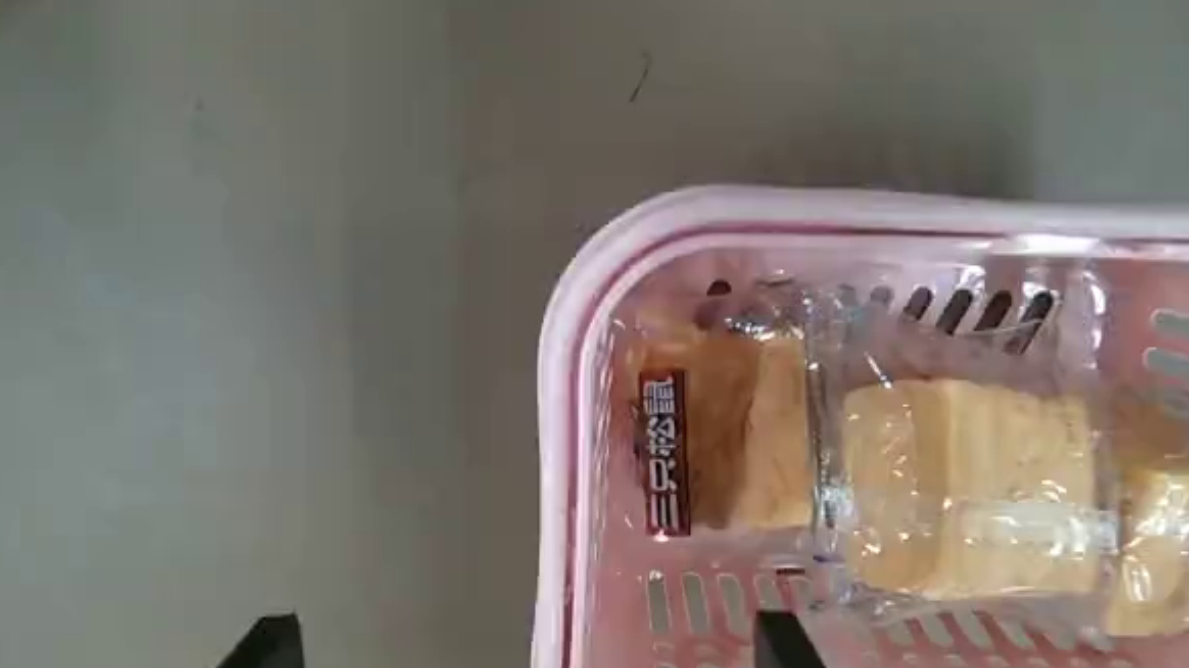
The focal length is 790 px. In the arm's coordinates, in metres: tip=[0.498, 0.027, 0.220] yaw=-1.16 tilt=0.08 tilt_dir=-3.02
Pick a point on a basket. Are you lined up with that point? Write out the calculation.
Basket: at (642, 654)
Where the gripper would land: (551, 513)
Gap right in the image ~ 0.031 m
Gap up in the image ~ -0.116 m
Image right, in the arm's axes = (cos(yaw), sin(yaw)) = (cos(-1.16), sin(-1.16)) = (0.399, -0.917)
Image up, in the arm's axes = (-sin(yaw), cos(yaw)) = (0.917, 0.399)
Move = gap right * image right + gap up * image up = 0.031 * (0.399, -0.917) + (-0.116) * (0.917, 0.399) = (-0.094, -0.075) m
Target = tip + move = (0.498, 0.027) + (-0.094, -0.075) = (0.404, -0.048) m
Distance to move = sqrt((-0.094)**2 + (-0.075)**2) = 0.120 m
Lined up (within 0.02 m)? 0.120 >= 0.02, so no
